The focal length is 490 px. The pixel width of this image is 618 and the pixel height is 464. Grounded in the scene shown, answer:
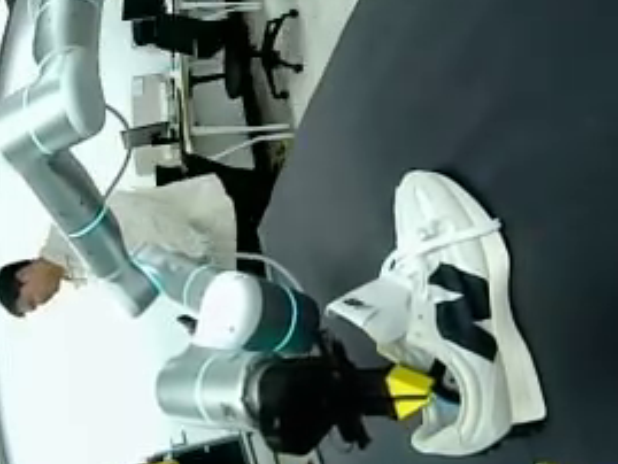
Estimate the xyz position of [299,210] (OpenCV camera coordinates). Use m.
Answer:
(-0.020, -0.046, 1.030)

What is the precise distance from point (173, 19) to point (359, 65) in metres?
2.949

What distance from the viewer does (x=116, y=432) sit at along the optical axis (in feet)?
9.796

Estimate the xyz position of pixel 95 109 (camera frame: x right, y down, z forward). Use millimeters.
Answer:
(-323, -191, 669)

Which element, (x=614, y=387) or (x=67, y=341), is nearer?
(x=614, y=387)

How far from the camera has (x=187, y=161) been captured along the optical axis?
2.527 meters

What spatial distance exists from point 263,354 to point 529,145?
1.170 ft

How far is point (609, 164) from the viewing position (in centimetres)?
30.9

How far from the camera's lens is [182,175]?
7.956 ft

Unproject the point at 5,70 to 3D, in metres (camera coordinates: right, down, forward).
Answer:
(-2.946, -1.640, 3.858)

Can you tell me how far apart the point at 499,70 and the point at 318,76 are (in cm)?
268.4

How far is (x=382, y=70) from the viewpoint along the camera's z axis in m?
0.619

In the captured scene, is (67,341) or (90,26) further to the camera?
(67,341)

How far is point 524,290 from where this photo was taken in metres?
0.413

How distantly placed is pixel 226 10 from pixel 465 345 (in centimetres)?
451.7

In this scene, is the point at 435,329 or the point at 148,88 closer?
the point at 435,329

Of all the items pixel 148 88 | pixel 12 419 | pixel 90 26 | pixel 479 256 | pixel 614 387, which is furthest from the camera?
pixel 148 88

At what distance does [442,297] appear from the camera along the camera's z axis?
421mm

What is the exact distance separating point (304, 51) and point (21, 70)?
2.838 metres

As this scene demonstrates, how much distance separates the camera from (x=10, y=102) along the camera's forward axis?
62.2 centimetres

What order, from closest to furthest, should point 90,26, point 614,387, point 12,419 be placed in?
point 614,387 < point 90,26 < point 12,419

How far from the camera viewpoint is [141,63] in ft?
14.084

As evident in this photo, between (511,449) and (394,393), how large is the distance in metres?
0.156
